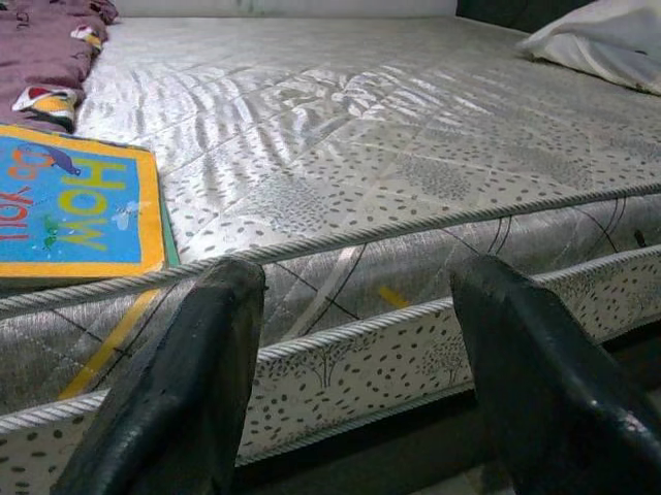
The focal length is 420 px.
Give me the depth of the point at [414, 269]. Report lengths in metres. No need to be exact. 0.34 metres, roughly.
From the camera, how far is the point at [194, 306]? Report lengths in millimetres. I'd say 72 millimetres.
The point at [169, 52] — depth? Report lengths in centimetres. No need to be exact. Close to 89 centimetres.
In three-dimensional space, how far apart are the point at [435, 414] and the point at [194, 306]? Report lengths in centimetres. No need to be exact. Just about 45 centimetres.
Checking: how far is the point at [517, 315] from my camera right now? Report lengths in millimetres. The point at [517, 315] sits about 71 millimetres away.
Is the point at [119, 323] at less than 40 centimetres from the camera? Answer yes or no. yes
